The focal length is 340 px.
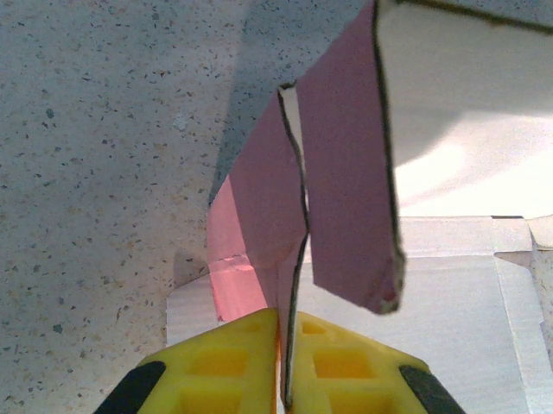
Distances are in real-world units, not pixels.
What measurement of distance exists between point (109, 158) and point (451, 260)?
0.214 m

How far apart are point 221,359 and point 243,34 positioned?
20.5 cm

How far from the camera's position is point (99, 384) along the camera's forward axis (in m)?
0.147

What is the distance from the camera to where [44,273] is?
151 mm

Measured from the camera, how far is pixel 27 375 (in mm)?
140

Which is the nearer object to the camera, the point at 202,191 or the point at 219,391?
the point at 219,391

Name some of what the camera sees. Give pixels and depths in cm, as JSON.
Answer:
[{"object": "paper box", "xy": [449, 328], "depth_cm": 20.6}]

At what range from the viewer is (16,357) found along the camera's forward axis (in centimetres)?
14.1

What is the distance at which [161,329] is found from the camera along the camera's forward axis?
0.159 metres

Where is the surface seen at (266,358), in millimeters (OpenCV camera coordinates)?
(-2, 30, 65)

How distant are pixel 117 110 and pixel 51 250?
0.079m

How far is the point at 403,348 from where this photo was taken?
0.633ft

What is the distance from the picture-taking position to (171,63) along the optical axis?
0.643 ft

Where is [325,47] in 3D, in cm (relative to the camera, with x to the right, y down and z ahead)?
(3.4, -11.2, 23.4)

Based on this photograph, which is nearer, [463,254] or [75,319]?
[75,319]

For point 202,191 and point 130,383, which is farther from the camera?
point 202,191

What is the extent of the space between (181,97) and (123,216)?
0.248ft

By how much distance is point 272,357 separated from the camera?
6.6 centimetres
